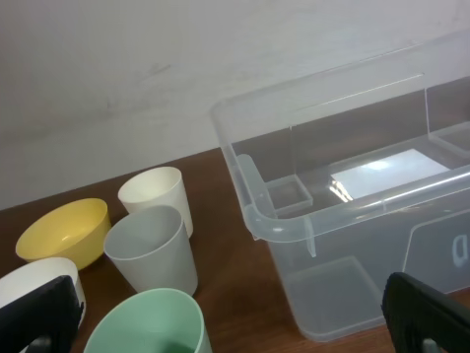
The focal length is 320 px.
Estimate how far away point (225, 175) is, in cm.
52.5
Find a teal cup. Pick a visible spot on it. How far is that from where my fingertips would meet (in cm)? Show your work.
Where the fingertips would meet: pixel (231, 291), depth ≈ 9.5 cm
Teal cup: pixel (153, 325), depth ≈ 23.3 cm
Ahead = object depth − fingertip depth = 23.3 − 9.5 = 13.8 cm
Right of the fingertips ≈ -5.9 cm
Down from the fingertips ≈ 7.4 cm
Total distance = √(ahead² + right² + down²) = √(13.8² + (-5.9)² + 7.4²) = 16.7 cm
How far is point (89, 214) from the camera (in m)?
0.465
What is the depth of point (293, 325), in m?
0.271
